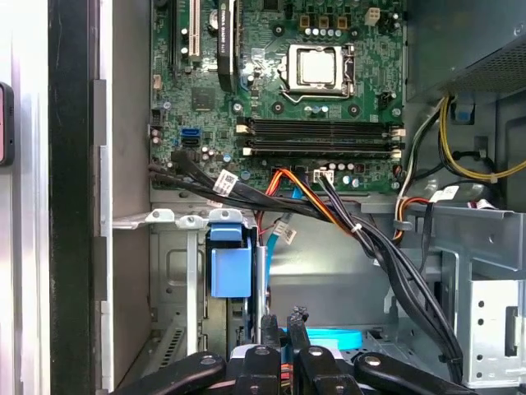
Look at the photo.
distance the CPU socket located at (311, 69) to the phone located at (6, 92) (inches)	11.3
the CPU socket breadth (inches)	2.5
depth reading for the motherboard (inches)	12.4
